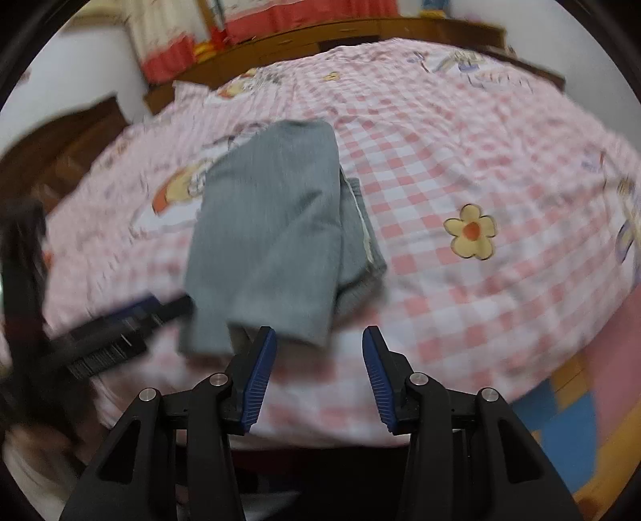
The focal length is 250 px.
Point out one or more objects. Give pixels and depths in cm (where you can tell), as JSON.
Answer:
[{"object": "colourful floor mat", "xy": [568, 425]}, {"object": "pants", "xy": [272, 232], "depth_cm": 18.0}]

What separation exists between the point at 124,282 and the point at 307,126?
0.936 ft

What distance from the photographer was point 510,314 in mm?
150

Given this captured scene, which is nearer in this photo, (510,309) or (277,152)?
(510,309)

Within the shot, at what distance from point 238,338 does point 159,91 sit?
8.717ft

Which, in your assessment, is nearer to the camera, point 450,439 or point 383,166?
point 450,439

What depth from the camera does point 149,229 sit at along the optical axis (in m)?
0.288

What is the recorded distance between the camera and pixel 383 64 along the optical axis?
493mm

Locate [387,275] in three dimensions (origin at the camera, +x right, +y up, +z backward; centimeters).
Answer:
(5.1, -0.5, -18.4)

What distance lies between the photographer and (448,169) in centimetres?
21.7

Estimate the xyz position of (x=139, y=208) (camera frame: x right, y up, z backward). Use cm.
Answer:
(-37.1, 12.5, -39.4)

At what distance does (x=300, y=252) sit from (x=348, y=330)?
6.5cm

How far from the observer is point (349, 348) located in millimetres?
165

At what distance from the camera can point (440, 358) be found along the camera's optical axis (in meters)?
0.146

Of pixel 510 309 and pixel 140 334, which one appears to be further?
pixel 510 309

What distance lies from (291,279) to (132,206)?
0.499 m

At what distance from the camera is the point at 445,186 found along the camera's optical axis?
8.31 inches

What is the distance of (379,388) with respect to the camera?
0.273 feet
